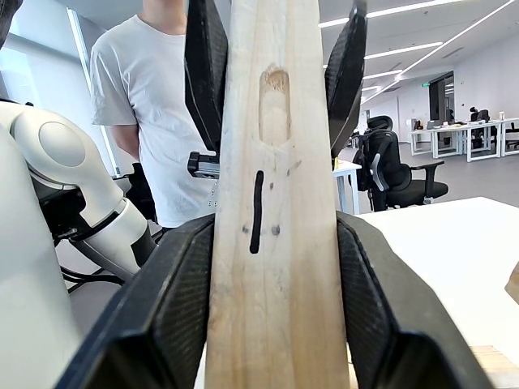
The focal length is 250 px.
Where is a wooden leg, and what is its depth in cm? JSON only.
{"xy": [276, 334], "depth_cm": 6.9}
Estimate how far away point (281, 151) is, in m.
0.082
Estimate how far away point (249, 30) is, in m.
0.096
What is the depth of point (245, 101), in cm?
9.1
